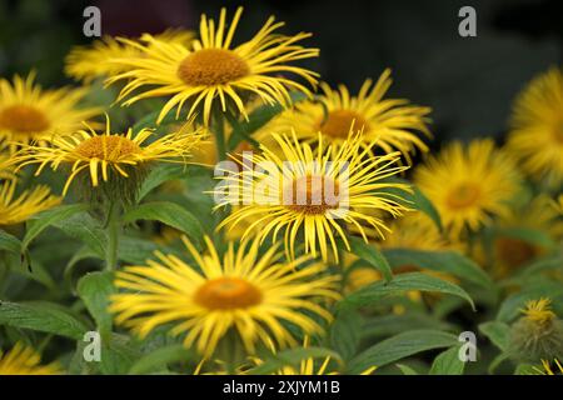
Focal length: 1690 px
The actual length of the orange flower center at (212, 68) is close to 27 mm.
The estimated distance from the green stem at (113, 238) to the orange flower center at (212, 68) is 82 mm.
